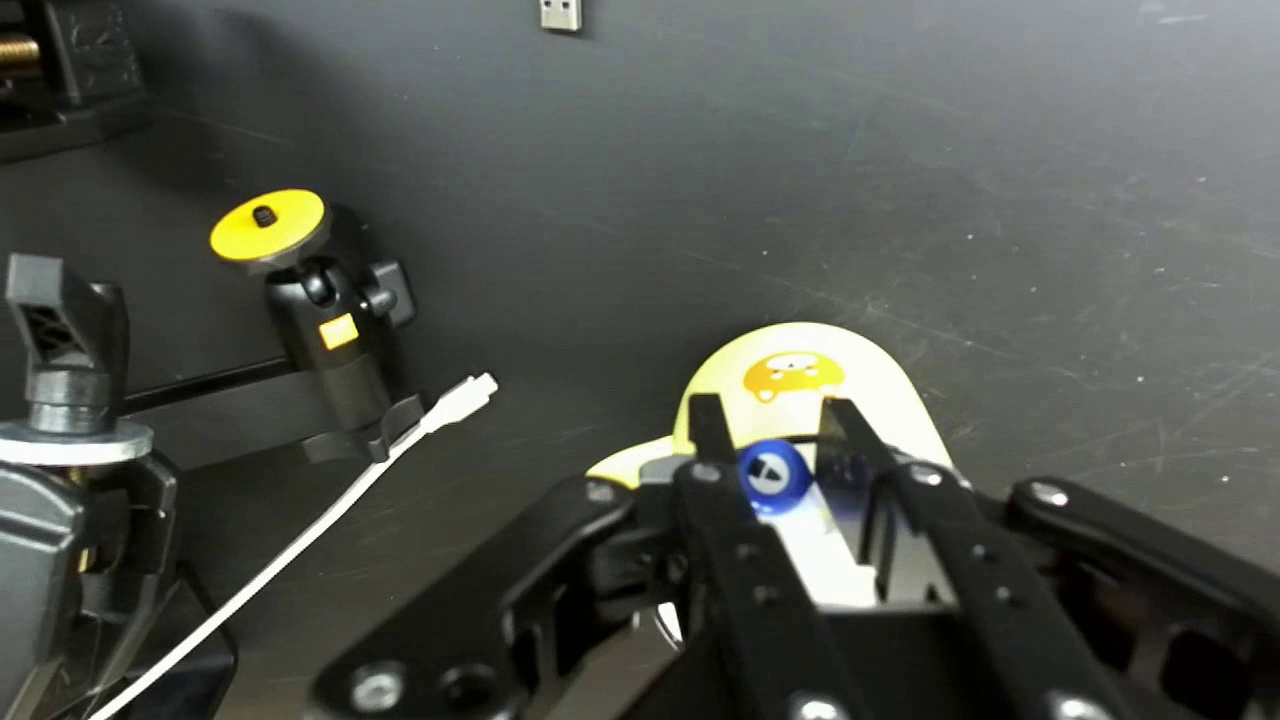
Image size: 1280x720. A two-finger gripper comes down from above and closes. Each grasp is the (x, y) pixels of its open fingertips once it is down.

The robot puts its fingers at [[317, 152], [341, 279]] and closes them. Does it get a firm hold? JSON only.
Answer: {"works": true}

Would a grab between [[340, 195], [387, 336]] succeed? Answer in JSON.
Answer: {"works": false, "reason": "blocked"}

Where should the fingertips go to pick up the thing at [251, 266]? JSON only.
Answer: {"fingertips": [[273, 153], [322, 273]]}

